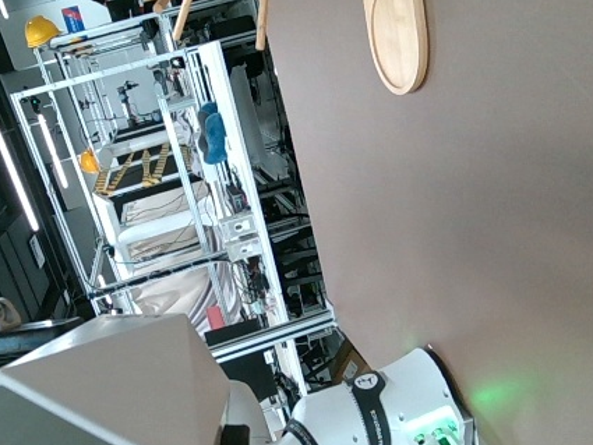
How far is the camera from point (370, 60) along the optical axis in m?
0.831

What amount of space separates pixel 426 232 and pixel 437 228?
0.043 m

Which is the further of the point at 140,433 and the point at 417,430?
the point at 417,430

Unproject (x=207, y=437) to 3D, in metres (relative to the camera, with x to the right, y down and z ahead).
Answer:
(-0.023, 0.056, 0.136)

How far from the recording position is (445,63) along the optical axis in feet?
2.058

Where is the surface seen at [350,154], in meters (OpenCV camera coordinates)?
(0.101, -0.128, 1.042)

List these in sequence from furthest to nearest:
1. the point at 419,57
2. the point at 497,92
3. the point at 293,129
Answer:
the point at 293,129, the point at 419,57, the point at 497,92

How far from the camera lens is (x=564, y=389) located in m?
0.576

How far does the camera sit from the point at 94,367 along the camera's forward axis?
0.148 metres

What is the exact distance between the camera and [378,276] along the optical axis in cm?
108.8

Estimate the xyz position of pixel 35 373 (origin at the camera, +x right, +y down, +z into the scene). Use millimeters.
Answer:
(-70, 40, 136)

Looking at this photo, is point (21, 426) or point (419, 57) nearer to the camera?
point (21, 426)

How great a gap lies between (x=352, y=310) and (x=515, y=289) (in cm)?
78.2

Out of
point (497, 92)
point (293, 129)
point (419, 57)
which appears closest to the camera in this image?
point (497, 92)

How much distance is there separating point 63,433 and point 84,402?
0.039m

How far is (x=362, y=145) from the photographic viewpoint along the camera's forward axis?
967 millimetres

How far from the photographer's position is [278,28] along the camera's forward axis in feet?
4.286

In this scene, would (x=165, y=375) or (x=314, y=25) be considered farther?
(x=314, y=25)

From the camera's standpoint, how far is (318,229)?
1.491 metres

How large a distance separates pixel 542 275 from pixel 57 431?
51.4 centimetres

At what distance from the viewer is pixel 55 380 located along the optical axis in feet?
0.447

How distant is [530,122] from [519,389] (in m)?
0.339

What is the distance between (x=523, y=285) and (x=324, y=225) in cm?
84.6
